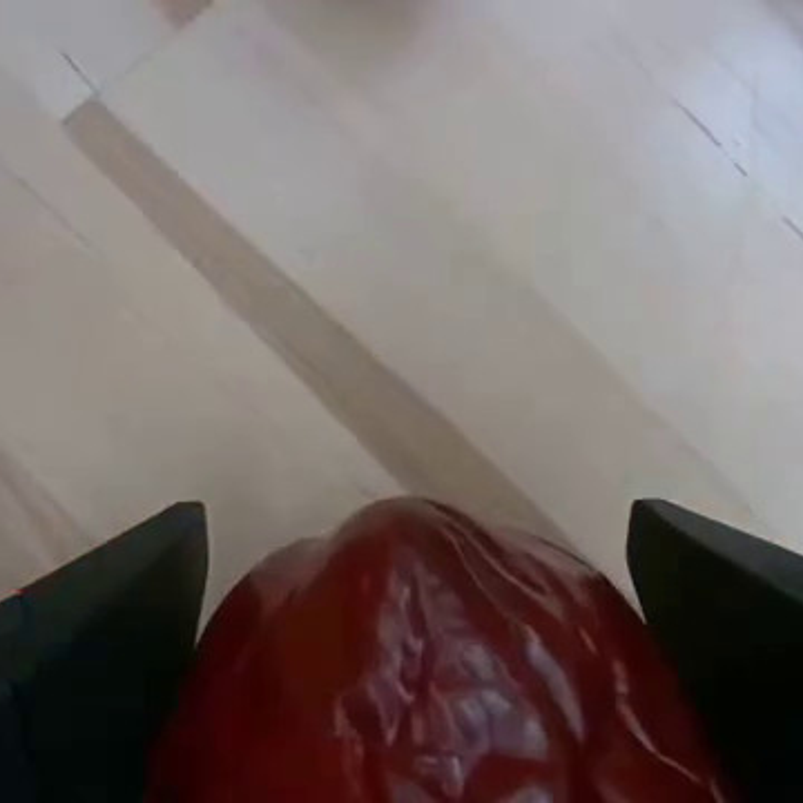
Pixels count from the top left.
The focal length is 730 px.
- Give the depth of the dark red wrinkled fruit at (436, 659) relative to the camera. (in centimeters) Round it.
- 7 cm
